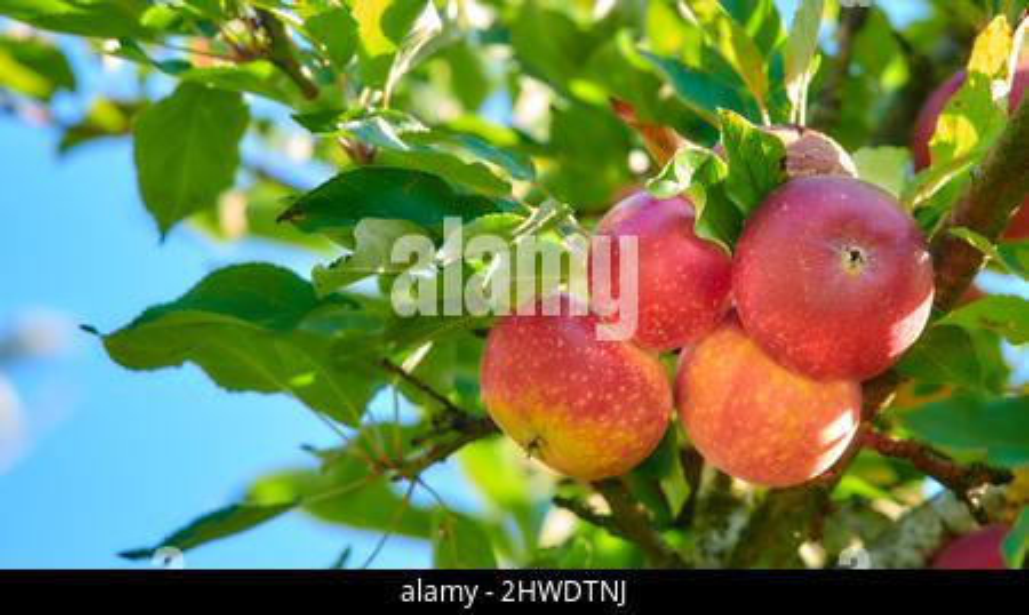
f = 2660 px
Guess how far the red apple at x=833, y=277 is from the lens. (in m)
0.857
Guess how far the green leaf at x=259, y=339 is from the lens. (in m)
1.007
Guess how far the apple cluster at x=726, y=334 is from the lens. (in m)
0.897
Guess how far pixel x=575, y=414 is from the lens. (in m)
0.910
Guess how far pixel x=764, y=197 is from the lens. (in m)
0.880
